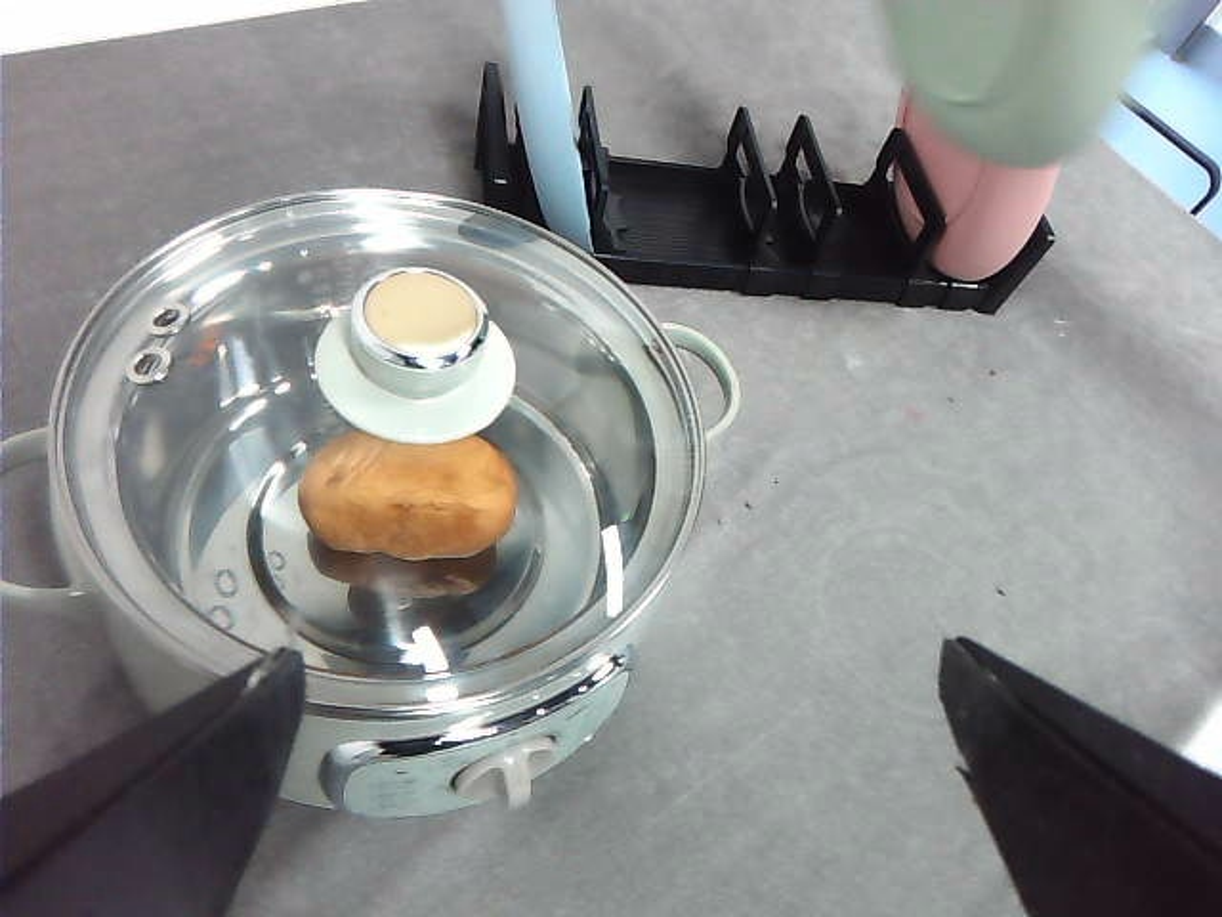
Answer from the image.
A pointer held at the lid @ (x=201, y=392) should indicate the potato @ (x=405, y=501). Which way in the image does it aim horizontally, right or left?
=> right
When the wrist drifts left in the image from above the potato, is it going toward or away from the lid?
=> toward
